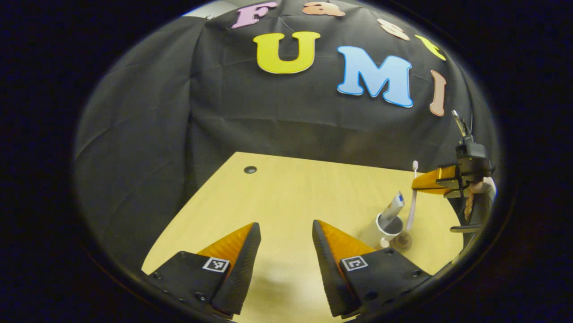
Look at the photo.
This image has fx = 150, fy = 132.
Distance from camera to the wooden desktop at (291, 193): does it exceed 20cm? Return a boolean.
true
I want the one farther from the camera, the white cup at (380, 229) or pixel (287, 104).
pixel (287, 104)
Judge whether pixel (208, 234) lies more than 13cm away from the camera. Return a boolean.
true
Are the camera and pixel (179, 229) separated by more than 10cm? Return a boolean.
true
